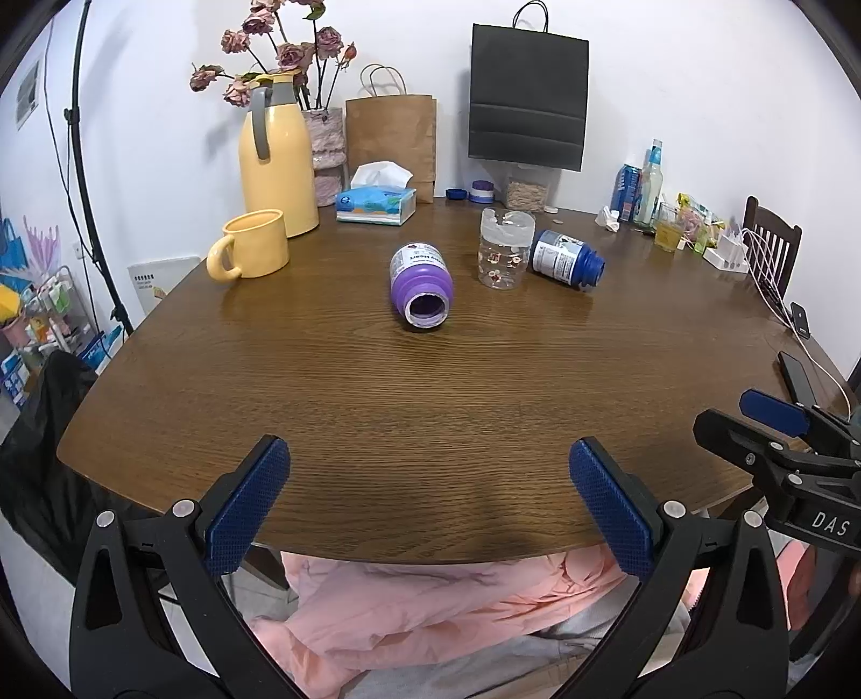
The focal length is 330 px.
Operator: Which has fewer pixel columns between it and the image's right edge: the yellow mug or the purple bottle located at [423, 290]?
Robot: The purple bottle.
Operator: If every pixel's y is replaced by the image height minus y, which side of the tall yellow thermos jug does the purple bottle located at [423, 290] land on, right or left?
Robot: Right.
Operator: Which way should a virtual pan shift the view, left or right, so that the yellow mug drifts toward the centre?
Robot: Left.
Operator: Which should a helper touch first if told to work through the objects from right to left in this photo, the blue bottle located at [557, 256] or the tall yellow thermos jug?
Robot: The blue bottle.
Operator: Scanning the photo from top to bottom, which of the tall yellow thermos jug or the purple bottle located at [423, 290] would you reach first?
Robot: The tall yellow thermos jug.
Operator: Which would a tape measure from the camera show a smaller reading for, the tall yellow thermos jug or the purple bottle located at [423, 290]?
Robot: The purple bottle.
